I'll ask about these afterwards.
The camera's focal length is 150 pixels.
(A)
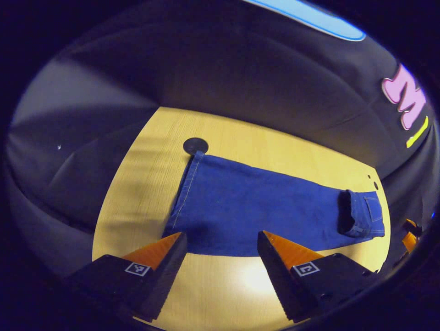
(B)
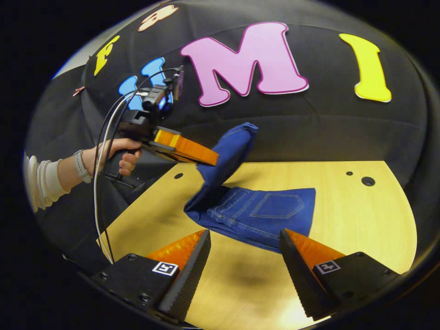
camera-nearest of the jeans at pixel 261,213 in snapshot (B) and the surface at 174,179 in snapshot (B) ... the jeans at pixel 261,213 in snapshot (B)
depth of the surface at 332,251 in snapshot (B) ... 0.070 metres
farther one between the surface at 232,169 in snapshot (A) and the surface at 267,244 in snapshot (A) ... the surface at 232,169 in snapshot (A)
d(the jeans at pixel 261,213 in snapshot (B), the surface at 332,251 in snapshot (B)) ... 0.328 metres
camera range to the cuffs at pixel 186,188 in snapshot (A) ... 0.249 metres
